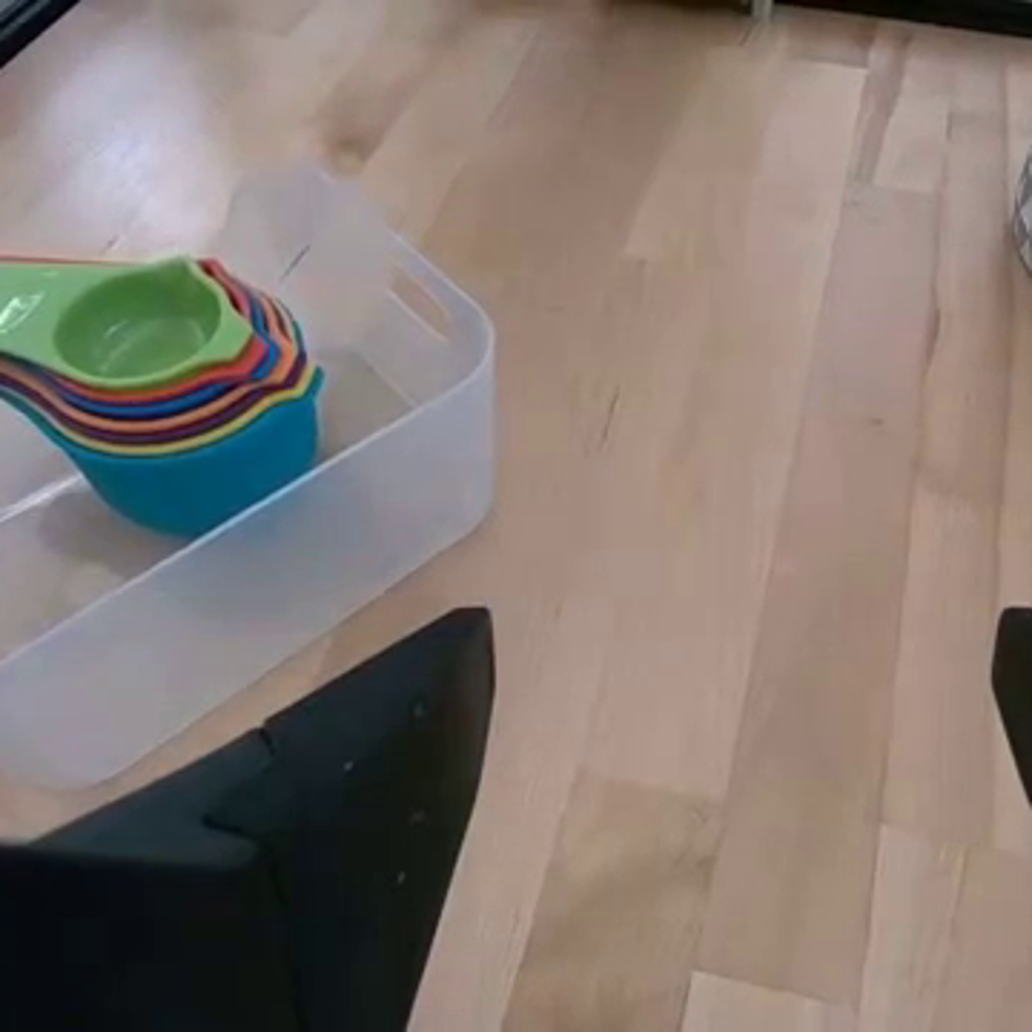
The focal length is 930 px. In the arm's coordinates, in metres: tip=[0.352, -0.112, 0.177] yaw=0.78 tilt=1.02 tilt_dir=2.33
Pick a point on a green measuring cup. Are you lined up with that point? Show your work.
Green measuring cup: at (121, 328)
Spot straight below the gripper: (673, 984)
Gap right in the picture: about -0.181 m
Gap up in the picture: about 0.179 m
Picture right, in the arm's axes = (cos(yaw), sin(yaw)) = (cos(0.78), sin(0.78)) = (0.711, 0.703)
Picture up, in the arm's axes = (-sin(yaw), cos(yaw)) = (-0.703, 0.711)
Move = gap right * picture right + gap up * picture up = -0.181 * (0.711, 0.703) + 0.179 * (-0.703, 0.711) = (-0.255, 0.000) m
New position = tip + move = (0.352, -0.112) + (-0.255, 0.000) = (0.097, -0.112) m
Distance to move = sqrt((-0.255)^2 + 0.000^2) = 0.255 m
Lined up (within 0.02 m)? 0.255 >= 0.02, so no
